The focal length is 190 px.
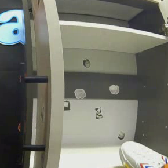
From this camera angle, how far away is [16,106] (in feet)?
2.40

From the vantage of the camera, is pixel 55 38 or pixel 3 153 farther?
pixel 3 153

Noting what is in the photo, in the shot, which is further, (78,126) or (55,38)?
(78,126)

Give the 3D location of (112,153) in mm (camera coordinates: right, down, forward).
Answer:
(114, 241, 577)

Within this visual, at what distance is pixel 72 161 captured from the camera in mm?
490

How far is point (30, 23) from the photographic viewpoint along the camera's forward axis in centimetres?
45.6

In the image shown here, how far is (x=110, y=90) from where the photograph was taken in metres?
0.75

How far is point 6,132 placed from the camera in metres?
0.71

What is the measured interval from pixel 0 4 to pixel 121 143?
2.985 ft

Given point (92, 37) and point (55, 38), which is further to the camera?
point (92, 37)

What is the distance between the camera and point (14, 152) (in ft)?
2.34

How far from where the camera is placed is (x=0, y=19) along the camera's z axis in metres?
0.78

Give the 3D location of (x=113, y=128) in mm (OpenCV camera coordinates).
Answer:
(131, 189, 741)

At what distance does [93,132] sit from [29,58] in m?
0.44

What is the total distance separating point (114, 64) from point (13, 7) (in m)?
0.57

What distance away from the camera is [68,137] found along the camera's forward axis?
692 mm

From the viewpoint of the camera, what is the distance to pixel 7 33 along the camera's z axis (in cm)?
77.3

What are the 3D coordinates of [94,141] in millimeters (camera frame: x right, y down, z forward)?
(55, 245, 720)

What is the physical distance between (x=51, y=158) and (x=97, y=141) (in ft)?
1.86

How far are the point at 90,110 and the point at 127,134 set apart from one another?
0.21 metres

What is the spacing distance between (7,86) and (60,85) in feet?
1.98
